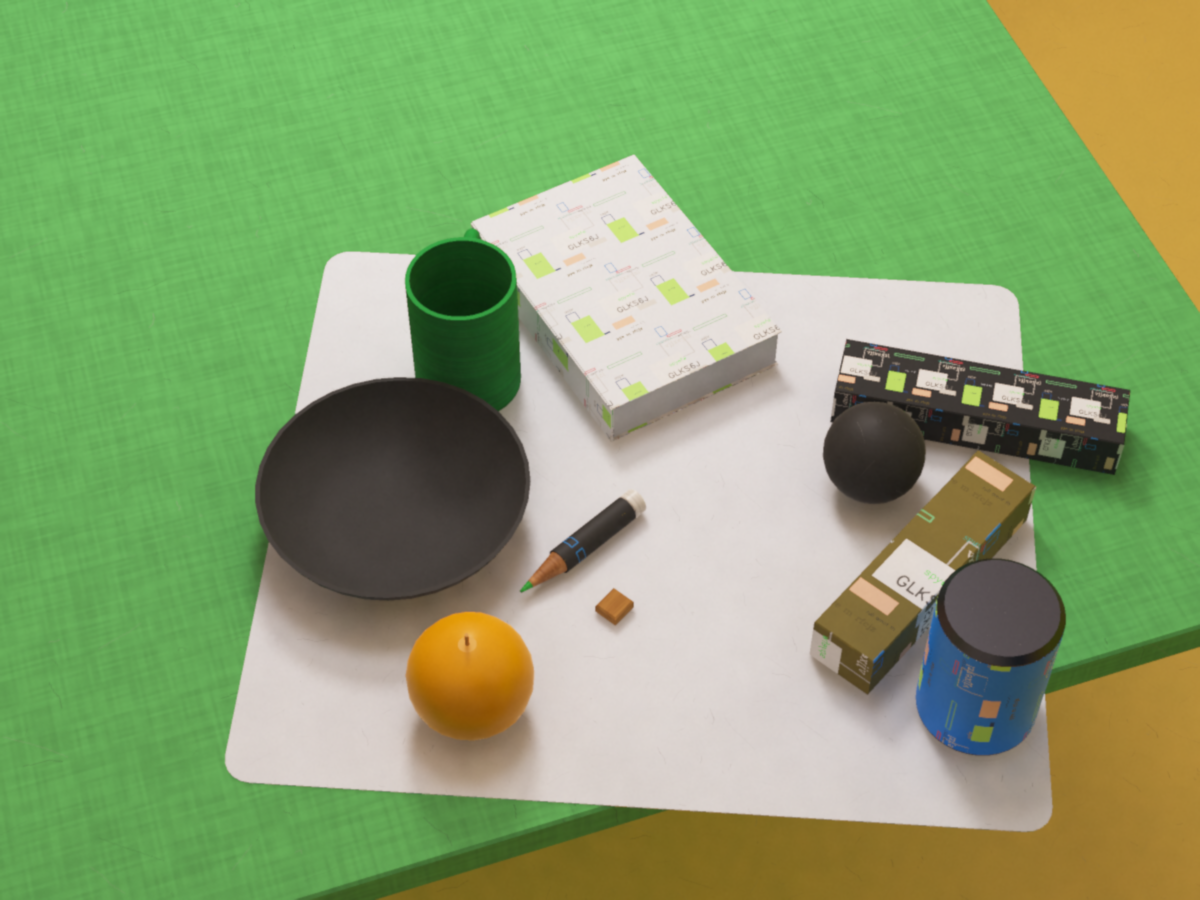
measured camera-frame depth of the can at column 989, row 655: 3.9 feet
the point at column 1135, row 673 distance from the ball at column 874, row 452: 2.9 feet
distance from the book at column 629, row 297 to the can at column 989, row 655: 1.3 feet
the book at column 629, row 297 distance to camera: 4.7 feet
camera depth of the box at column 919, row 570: 4.3 feet
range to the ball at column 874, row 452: 4.4 feet
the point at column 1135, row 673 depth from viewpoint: 6.9 feet
